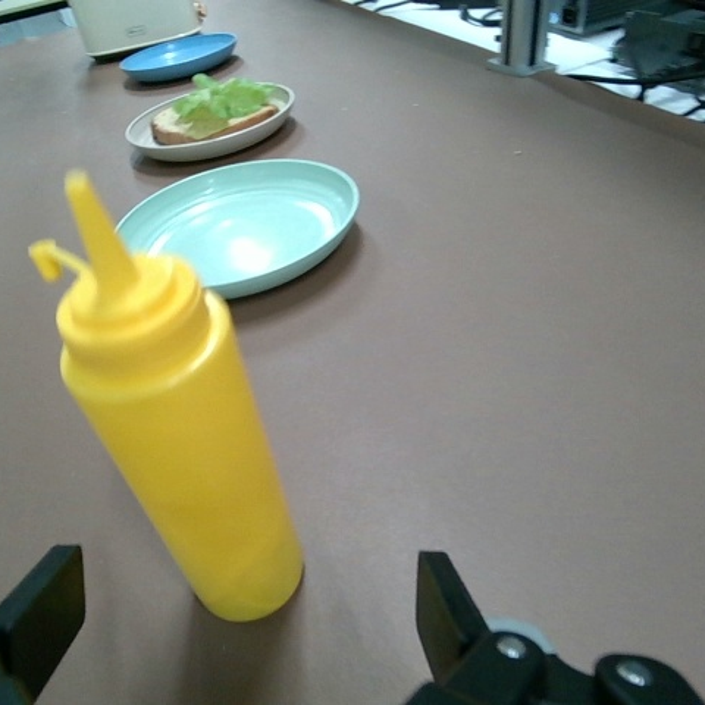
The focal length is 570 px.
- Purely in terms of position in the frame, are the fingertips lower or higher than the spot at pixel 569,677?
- Higher.
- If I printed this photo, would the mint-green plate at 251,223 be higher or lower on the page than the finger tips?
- Higher.
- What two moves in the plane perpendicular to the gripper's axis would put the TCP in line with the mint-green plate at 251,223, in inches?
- Left: 0.8 inches, up: 5.2 inches.
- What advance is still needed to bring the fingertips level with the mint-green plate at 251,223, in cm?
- 32.5 centimeters.
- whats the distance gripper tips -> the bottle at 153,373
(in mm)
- 65 millimeters.
